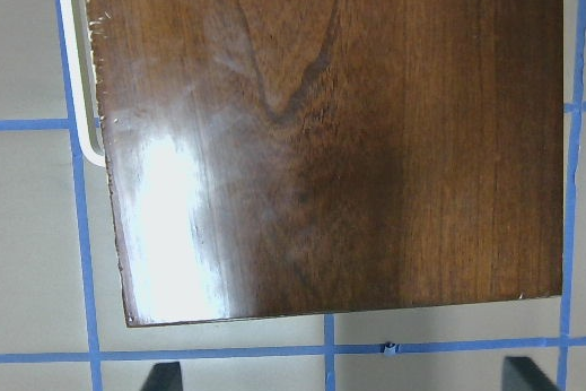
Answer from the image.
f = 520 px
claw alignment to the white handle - left 0.160 m and up 0.153 m
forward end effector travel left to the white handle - 0.196 m
